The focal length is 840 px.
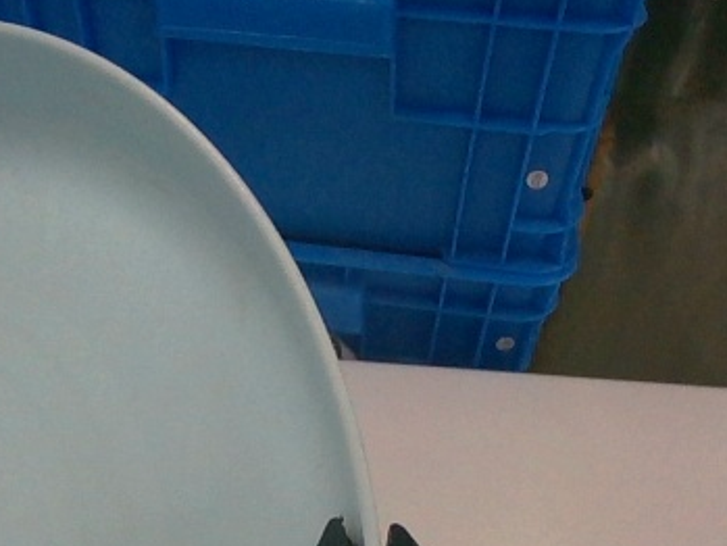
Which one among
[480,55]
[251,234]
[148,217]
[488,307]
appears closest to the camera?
[251,234]

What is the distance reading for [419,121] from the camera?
1.327ft

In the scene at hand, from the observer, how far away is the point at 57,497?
11.6cm

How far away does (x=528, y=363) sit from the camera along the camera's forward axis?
0.51 metres

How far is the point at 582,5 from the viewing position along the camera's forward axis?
37.0cm

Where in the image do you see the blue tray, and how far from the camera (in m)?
(294, 132), 0.417 m

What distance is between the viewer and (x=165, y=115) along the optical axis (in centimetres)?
10.4

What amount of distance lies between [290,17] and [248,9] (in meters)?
0.02

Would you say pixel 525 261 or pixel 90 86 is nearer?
pixel 90 86

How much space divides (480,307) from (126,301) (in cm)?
36.3

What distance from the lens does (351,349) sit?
498 millimetres

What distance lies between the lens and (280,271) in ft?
0.31

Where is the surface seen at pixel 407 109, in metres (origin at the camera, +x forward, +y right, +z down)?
(0.405, 0.019, -0.076)

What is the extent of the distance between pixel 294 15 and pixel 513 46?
96mm

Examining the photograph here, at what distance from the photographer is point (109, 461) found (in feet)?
0.38

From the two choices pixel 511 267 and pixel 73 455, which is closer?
pixel 73 455

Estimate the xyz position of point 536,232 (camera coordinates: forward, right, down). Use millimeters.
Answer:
(437, 87, -20)

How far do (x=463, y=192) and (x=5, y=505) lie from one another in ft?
1.09
